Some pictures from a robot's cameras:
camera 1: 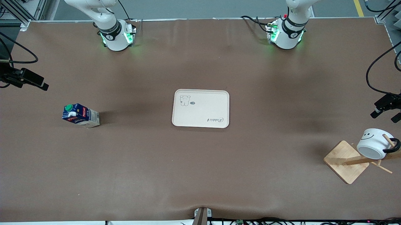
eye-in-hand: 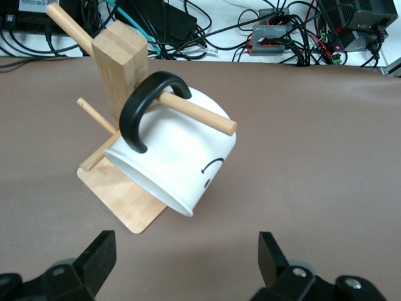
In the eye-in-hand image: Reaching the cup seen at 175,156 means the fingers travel 11 mm to the left, 57 mm up and 26 mm forward.
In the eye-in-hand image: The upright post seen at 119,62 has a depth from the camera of 147 mm.
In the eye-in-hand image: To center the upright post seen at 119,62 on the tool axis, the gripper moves 40 mm to the left and 118 mm up.
